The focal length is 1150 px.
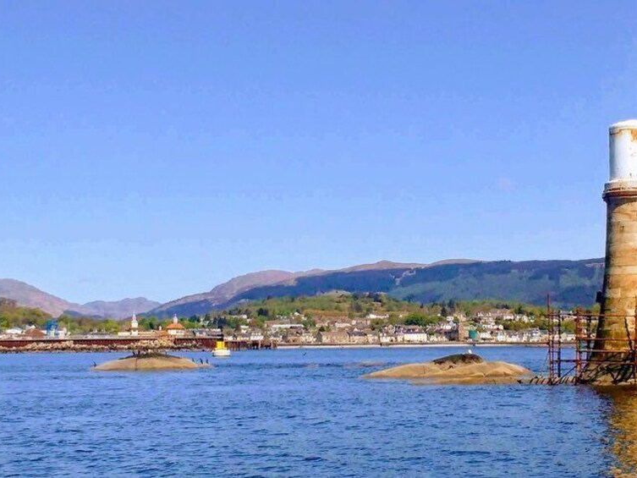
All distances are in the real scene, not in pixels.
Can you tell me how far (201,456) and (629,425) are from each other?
21928mm

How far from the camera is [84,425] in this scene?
2785 inches

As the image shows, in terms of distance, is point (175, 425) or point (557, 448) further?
point (175, 425)

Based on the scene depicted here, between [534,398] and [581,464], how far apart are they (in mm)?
30990

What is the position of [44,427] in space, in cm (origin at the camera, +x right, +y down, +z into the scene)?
(-1661, 1143, 6988)

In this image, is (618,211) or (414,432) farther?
(618,211)

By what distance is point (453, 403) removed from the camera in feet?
262

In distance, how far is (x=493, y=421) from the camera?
2576 inches

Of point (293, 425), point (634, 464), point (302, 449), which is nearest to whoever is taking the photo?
point (634, 464)

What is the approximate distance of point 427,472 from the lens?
4734 cm

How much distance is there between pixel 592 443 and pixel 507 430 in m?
7.61

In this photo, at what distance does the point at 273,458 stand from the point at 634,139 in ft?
124

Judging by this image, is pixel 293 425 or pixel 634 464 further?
pixel 293 425

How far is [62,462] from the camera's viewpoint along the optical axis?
5328 cm

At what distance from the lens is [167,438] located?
62221 millimetres

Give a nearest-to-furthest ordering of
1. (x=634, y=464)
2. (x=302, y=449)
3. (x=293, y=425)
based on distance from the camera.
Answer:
(x=634, y=464), (x=302, y=449), (x=293, y=425)

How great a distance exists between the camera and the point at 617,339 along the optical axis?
77471 mm

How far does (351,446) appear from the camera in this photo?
186 ft

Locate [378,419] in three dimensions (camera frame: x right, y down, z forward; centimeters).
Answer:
(364, 1093, 6979)

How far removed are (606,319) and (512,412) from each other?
41.6 ft

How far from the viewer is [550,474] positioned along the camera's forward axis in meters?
45.7

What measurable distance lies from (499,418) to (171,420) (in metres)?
21.0

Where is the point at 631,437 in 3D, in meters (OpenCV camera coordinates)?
(14.95, 9.49, 54.86)
